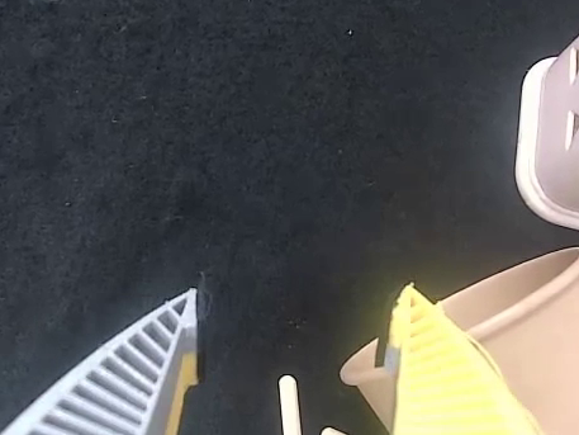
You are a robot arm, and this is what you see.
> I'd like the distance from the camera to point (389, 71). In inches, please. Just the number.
9.4
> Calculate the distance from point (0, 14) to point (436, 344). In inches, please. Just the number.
7.9
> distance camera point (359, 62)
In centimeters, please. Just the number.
23.8
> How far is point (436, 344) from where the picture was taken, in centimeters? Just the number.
11.2
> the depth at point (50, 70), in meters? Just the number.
0.213
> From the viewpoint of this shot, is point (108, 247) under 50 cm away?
Yes.
